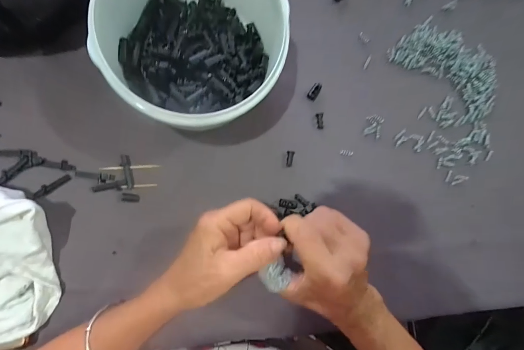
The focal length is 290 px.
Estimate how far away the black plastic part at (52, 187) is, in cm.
29.5
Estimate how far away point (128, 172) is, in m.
0.302
